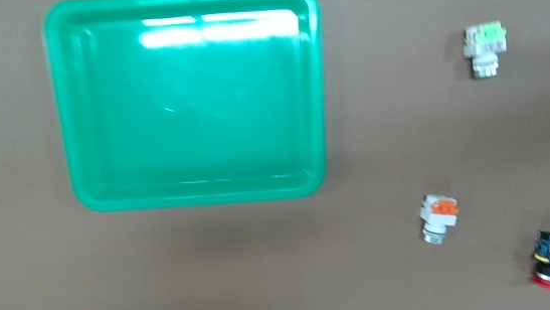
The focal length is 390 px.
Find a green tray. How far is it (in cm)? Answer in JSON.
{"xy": [316, 86], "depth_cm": 48.3}
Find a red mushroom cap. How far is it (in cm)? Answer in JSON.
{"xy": [549, 260], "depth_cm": 54.4}
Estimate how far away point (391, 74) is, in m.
0.507
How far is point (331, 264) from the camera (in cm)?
56.9
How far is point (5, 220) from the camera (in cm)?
55.3
